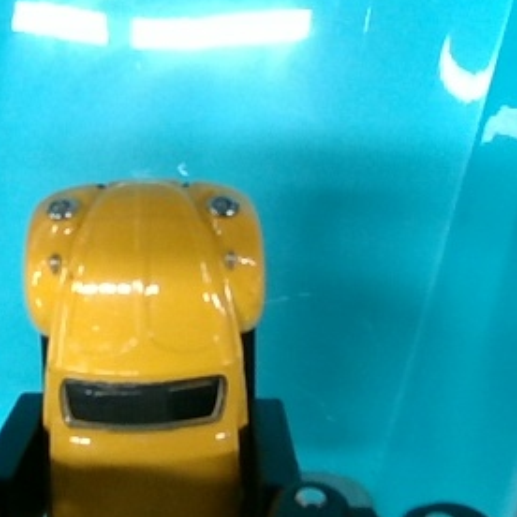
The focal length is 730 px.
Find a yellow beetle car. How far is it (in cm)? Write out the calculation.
Location: (145, 270)
Edges: (44, 406), (248, 406)
Apparent size = 248 − 44 = 204 px
Real size ≈ 3.8 cm
Distance = focal length × real size / apparent size = 730 × 3.8 / 204 = 13.6 cm
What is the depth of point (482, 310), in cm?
26.0
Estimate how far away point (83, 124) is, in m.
0.307
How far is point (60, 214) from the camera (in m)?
0.150
